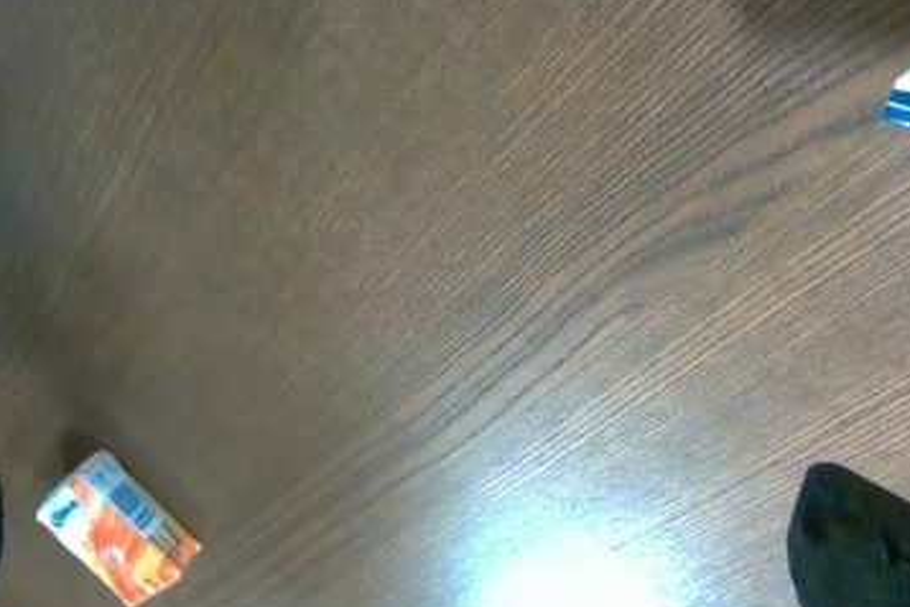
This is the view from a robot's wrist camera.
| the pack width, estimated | 4.8 centimeters |
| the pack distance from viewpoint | 42.2 centimeters |
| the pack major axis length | 8.0 centimeters |
